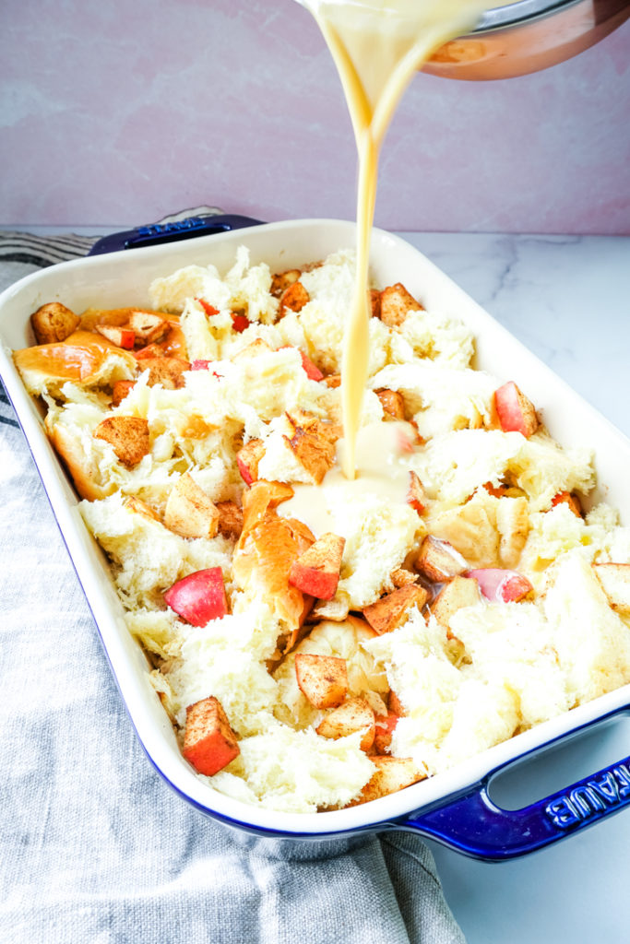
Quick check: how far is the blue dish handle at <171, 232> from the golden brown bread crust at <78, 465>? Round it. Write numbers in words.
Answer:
Twenty-one centimetres.
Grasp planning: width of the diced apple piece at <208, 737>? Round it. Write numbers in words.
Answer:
Two centimetres.
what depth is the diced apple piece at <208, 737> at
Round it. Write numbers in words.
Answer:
Fifty-four centimetres.
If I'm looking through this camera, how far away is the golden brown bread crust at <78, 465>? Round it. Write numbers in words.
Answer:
Sixty-six centimetres.
